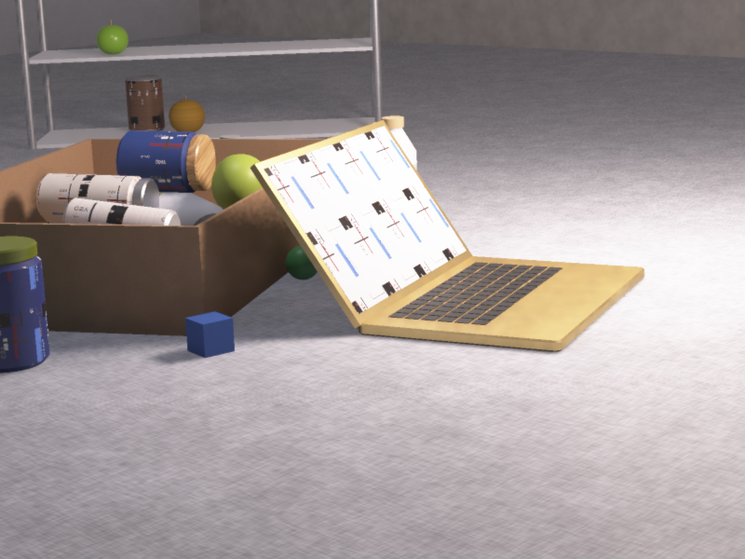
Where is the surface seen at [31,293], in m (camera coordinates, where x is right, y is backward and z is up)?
(-0.341, -1.536, -0.014)

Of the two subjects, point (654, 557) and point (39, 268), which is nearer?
point (654, 557)

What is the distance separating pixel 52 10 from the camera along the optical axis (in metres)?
5.200

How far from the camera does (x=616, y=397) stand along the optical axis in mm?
1396

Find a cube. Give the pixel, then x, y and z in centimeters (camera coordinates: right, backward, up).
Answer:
(209,334), at (-16.5, -156.5, -5.6)

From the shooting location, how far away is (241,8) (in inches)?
216.58

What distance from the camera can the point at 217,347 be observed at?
1.573 metres

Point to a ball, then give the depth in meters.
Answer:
(300, 265), 1.854 meters

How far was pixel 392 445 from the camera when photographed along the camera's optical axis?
129.4 centimetres

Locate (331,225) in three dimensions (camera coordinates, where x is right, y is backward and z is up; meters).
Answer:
(-0.045, -1.687, 0.059)

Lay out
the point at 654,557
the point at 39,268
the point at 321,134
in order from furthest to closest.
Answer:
the point at 321,134 > the point at 39,268 > the point at 654,557

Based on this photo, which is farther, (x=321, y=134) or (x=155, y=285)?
(x=321, y=134)

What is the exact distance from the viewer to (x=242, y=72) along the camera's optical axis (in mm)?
4275

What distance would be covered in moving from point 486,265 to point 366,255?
0.696 ft

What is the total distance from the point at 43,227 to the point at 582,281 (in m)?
0.609

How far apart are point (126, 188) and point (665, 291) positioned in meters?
0.696

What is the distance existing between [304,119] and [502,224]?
1.207m

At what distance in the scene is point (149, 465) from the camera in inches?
49.99

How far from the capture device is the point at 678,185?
2.386 metres
